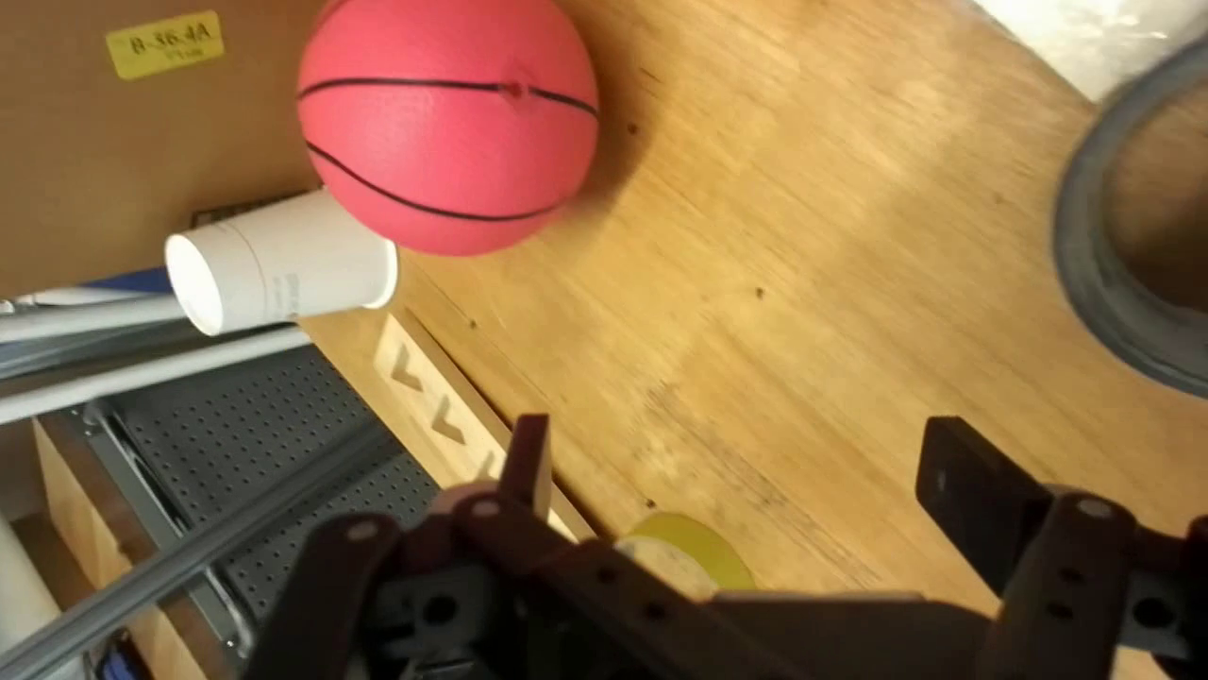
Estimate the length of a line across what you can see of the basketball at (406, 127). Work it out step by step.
Real size ≈ 10.9 cm
Edges: (302, 127), (597, 127)
Apparent size = 597 − 302 = 295 px
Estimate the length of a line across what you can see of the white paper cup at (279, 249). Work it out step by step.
Real size ≈ 6.8 cm
Edges: (272, 205), (291, 318)
Apparent size = √((291 − 272)² + (318 − 205)²) = 115 px
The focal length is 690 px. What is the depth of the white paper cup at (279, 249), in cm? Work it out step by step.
Distance = focal length × real size / apparent size = 690 × 6.8 / 115 = 40.8 cm
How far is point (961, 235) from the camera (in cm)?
23.9
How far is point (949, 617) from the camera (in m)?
0.092
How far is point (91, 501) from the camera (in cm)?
93.7
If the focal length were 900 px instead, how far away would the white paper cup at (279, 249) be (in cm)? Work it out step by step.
Distance = focal length × real size / apparent size = 900 × 6.8 / 115 = 53.2 cm
